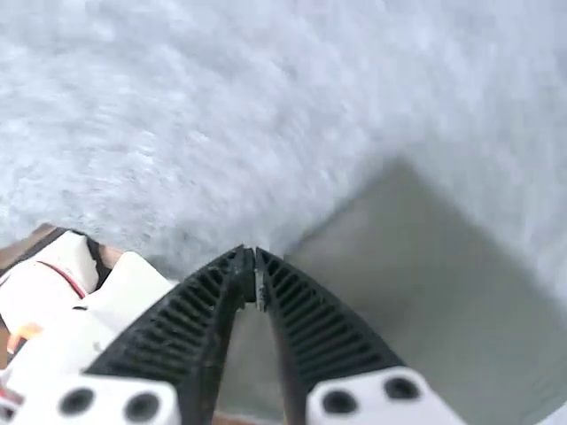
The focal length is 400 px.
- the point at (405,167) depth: 19.0 cm
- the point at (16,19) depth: 16.6 cm
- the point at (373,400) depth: 7.4 cm
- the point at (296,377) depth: 8.5 cm
